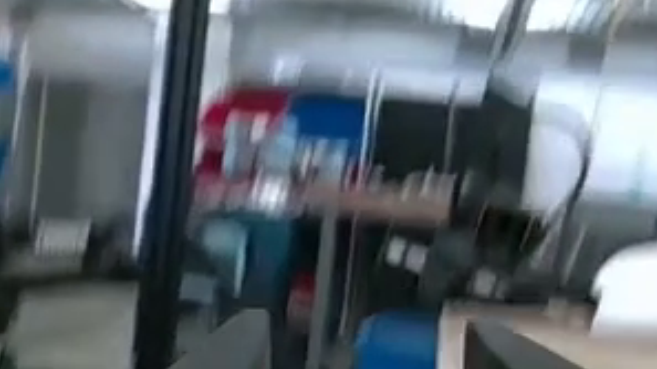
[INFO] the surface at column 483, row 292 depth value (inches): 23.4
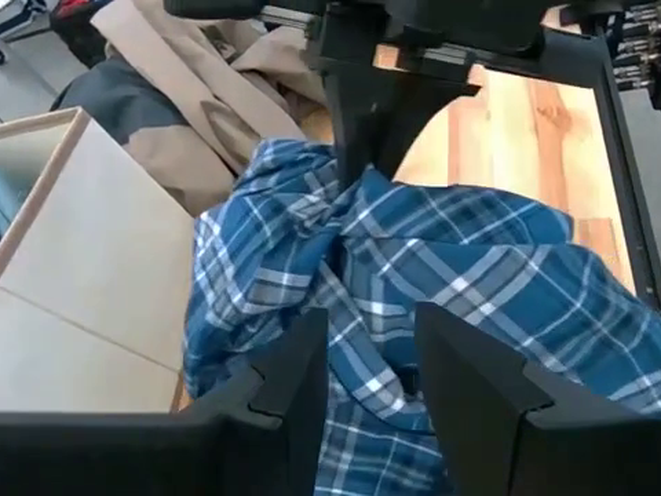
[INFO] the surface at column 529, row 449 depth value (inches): 2.4
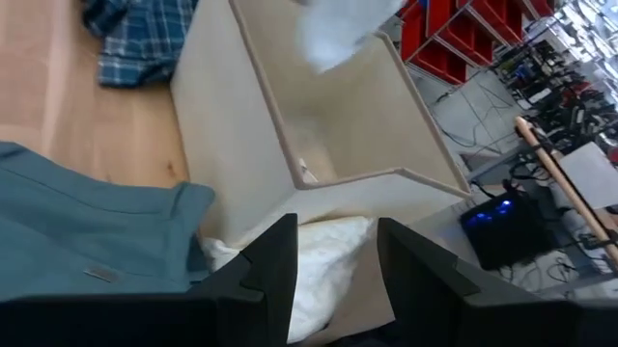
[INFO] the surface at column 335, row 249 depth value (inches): 14.1
